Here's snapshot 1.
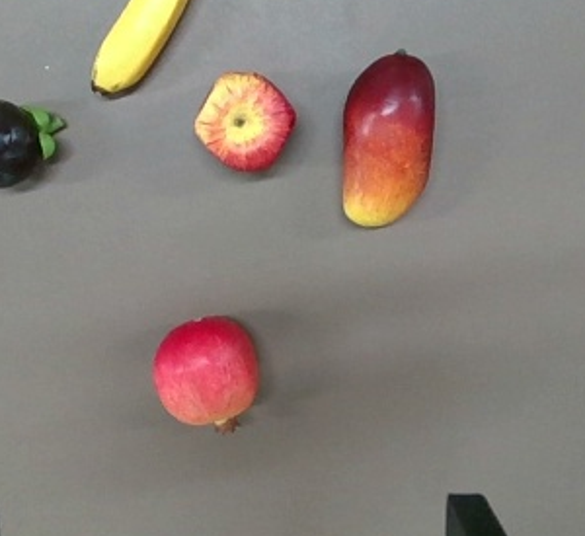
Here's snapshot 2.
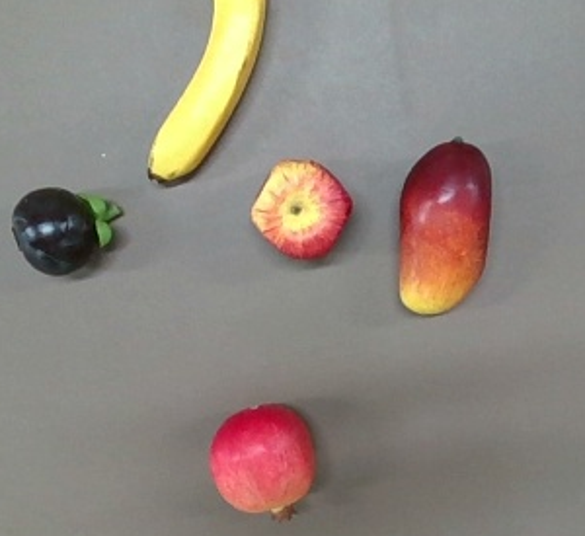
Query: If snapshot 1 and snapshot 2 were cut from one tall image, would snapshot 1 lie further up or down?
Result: Down
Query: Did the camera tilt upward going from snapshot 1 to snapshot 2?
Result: Yes
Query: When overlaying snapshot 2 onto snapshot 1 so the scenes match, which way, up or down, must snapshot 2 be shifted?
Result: Up
